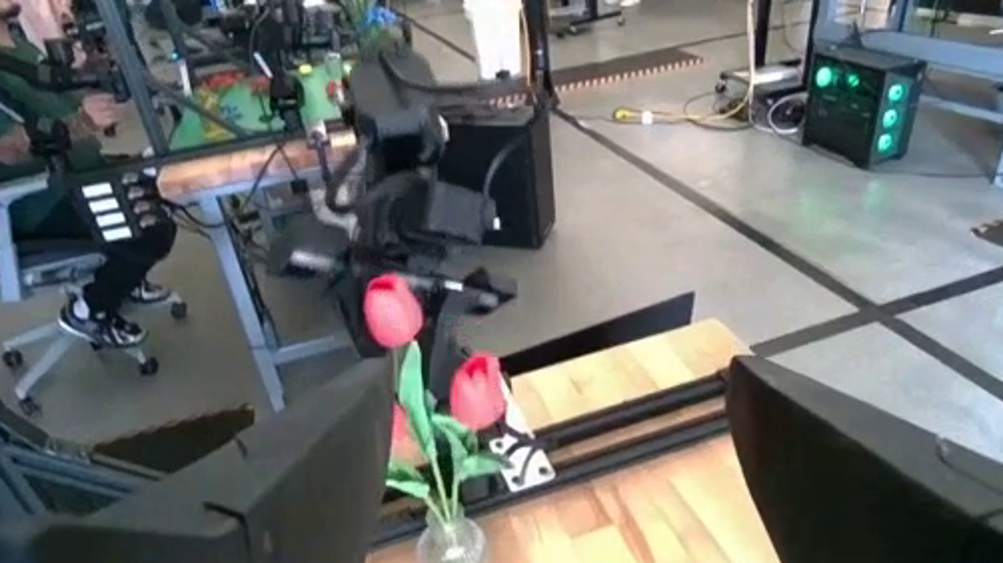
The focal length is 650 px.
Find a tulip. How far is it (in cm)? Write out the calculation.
Position in the image: (394, 308)
Edge pixels: (380, 275), (403, 344)
Apparent size = √((403 - 380)² + (344 - 275)²) = 73 px
True size ≈ 5.1 cm
Distance from the camera = focal length · true size / apparent size = 650 · 5.1 / 73 = 45.4 cm
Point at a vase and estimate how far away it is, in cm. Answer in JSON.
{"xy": [450, 544], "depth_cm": 53.9}
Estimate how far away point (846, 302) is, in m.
2.241
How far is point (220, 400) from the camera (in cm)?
208.2
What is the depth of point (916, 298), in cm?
220.2
